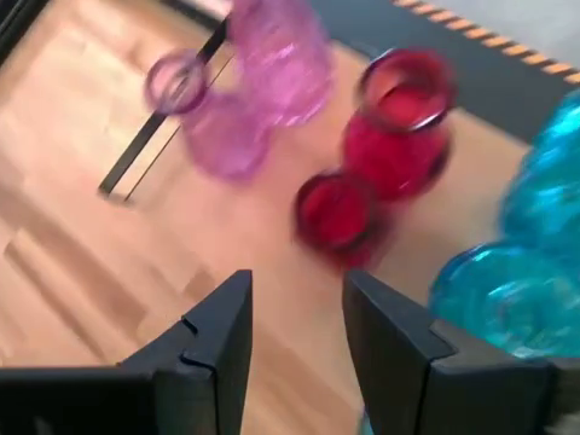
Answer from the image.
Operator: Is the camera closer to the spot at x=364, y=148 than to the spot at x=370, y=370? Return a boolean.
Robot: False
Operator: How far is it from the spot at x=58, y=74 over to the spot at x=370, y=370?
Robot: 25.0 inches
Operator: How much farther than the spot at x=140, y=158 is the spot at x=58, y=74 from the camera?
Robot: 9.0 inches
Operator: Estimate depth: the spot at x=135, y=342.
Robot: 17.7 inches
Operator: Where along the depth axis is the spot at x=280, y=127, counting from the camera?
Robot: 11.9 inches
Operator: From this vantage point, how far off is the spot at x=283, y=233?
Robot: 11.3 inches
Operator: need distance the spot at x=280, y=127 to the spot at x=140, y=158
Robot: 4.8 inches
